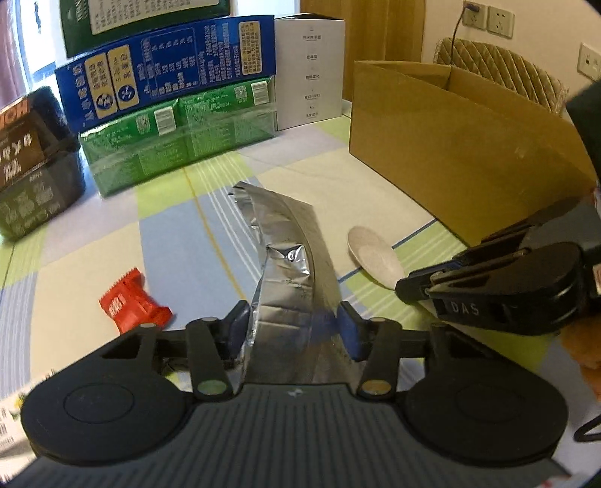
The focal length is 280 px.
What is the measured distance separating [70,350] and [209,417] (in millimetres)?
210

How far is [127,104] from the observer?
0.259 m

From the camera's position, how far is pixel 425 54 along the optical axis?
71.2 centimetres

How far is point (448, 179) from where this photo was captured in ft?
0.768

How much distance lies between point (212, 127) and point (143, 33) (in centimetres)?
15.8

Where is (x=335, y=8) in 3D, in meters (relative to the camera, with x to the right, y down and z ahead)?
(0.096, -0.540, 0.486)

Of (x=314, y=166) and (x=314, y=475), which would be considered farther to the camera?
(x=314, y=166)

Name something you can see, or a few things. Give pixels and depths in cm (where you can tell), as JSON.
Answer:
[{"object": "silver foil pouch", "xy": [289, 262]}, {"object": "red snack packet", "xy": [131, 306], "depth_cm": 17.8}]

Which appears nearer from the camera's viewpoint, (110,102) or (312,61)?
(110,102)

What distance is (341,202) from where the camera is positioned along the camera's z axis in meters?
0.289

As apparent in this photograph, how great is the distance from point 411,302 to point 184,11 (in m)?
0.378

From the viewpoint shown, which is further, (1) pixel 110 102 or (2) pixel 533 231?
(1) pixel 110 102

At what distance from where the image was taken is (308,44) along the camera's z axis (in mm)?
344

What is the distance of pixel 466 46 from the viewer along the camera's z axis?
0.544 metres

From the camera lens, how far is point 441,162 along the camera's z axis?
0.234 metres

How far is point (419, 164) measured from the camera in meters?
0.262

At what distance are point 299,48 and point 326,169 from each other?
19.6 cm

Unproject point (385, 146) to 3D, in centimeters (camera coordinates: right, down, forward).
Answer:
(10.3, -10.6, 29.7)
